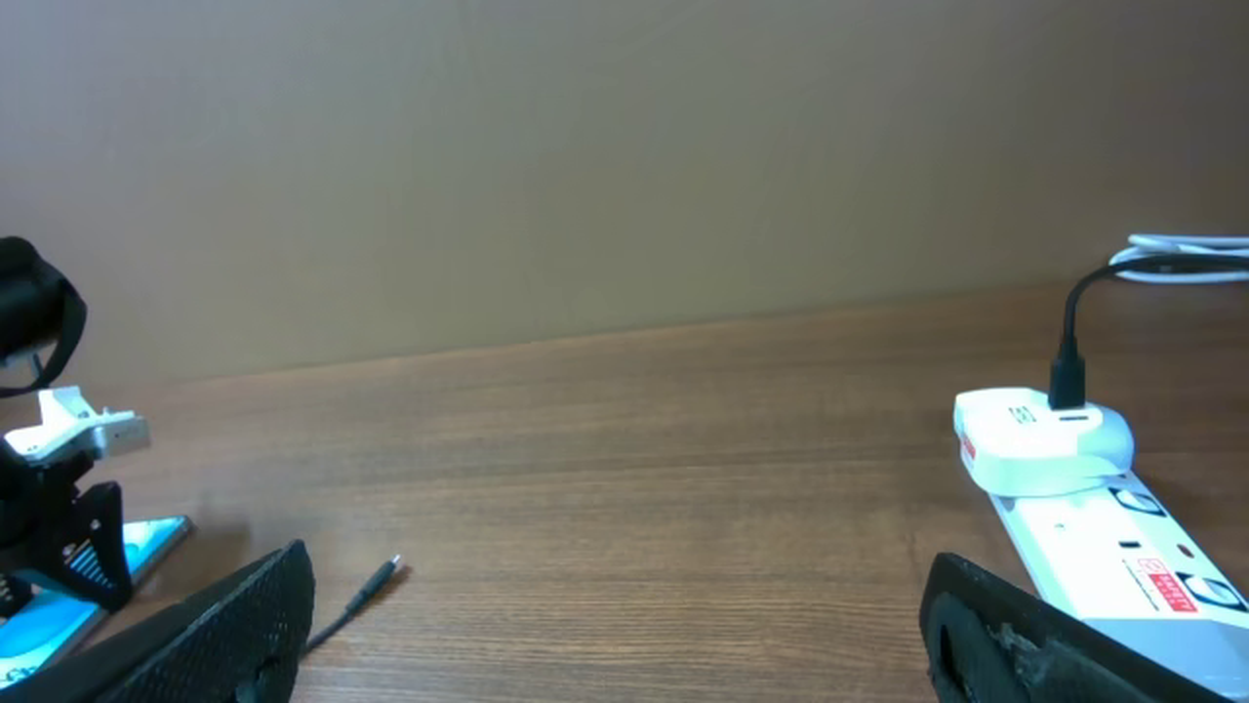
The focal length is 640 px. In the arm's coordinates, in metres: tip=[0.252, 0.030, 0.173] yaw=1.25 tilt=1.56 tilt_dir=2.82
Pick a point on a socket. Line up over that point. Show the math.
Socket: pixel (1093, 518)
Spot straight below the gripper: below the picture
Offset right in the picture ≈ 0.189 m
Offset up in the picture ≈ 0.154 m
Picture right, in the arm's axes = (cos(yaw), sin(yaw)) = (cos(1.25), sin(1.25)) = (0.315, 0.949)
Picture up, in the arm's axes = (-sin(yaw), cos(yaw)) = (-0.949, 0.315)
Move = offset right × picture right + offset up × picture up = 0.189 × (0.315, 0.949) + 0.154 × (-0.949, 0.315) = (-0.087, 0.228) m
New position = tip + move = (0.252, 0.030) + (-0.087, 0.228) = (0.165, 0.258) m
Length of the move = √((-0.087)² + 0.228²) = 0.244 m
Already lined up (within 0.02 m)? 0.244 ≥ 0.02, so no
